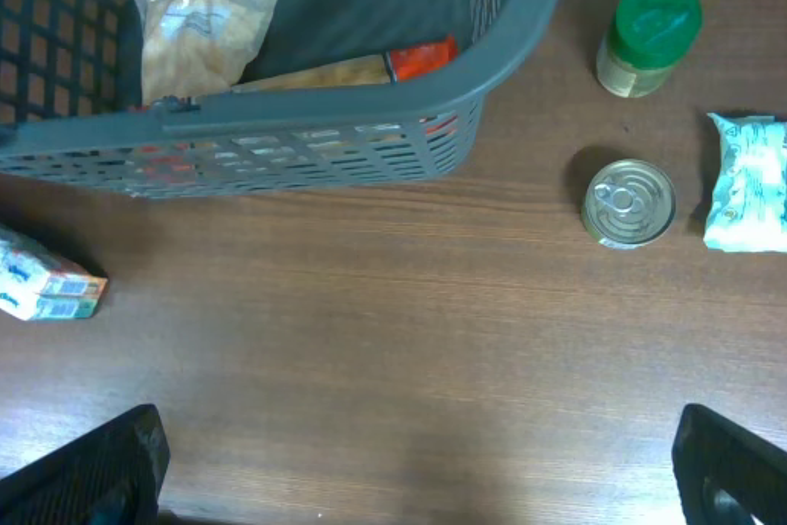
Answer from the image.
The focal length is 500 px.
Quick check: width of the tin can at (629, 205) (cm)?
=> About 7.4 centimetres.
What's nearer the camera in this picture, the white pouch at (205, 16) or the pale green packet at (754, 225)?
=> The pale green packet.
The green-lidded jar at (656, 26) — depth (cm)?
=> About 38.9 centimetres.
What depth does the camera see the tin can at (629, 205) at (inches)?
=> About 16.9 inches.
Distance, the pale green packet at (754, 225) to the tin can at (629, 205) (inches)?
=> About 4.1 inches.
